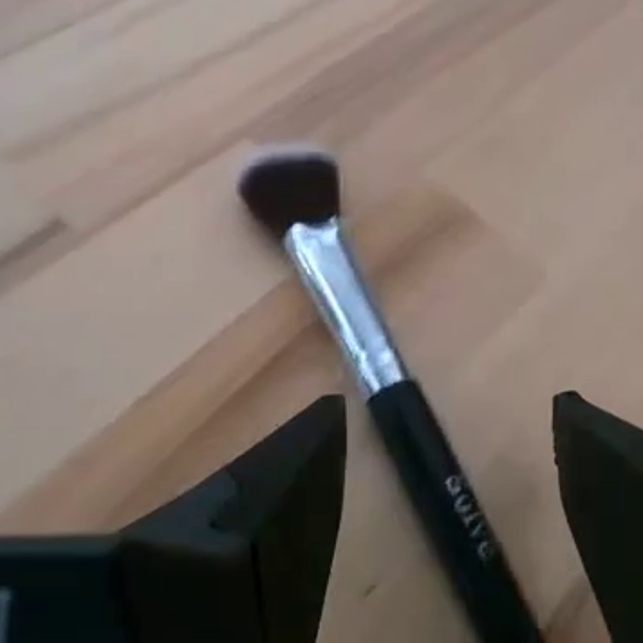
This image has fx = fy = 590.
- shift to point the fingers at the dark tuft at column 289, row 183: left by 37 millimetres, then up by 38 millimetres
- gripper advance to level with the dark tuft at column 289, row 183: 53 millimetres
